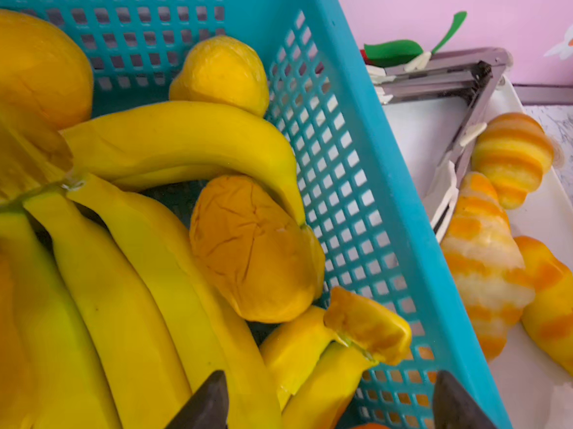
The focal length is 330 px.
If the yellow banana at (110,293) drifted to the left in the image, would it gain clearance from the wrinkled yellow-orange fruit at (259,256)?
yes
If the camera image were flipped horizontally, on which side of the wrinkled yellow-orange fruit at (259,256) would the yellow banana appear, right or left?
right
